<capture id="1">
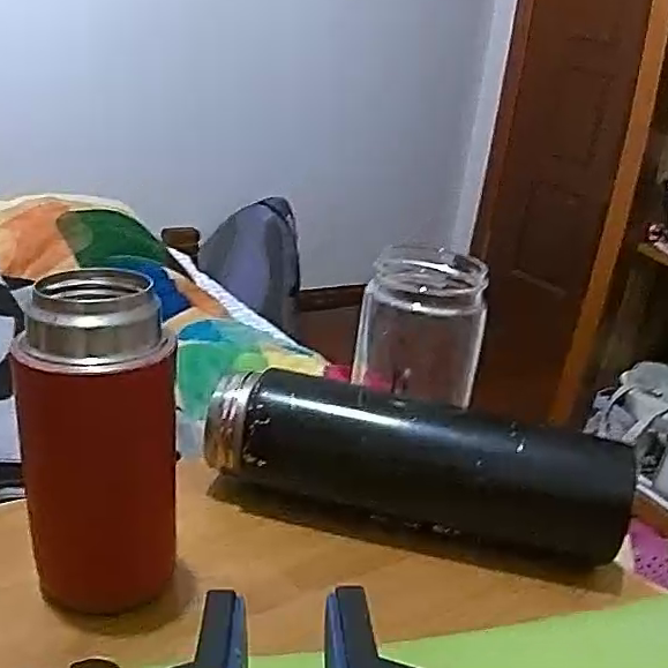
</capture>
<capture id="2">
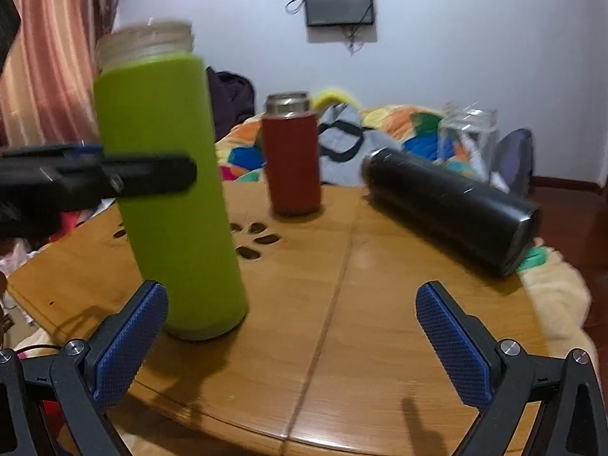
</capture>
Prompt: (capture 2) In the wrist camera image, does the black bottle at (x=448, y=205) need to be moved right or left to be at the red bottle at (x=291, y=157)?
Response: left

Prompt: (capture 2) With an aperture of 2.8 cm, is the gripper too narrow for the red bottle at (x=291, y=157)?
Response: yep

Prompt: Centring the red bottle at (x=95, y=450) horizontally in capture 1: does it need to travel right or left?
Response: right

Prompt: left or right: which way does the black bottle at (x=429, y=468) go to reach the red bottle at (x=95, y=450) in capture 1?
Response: left

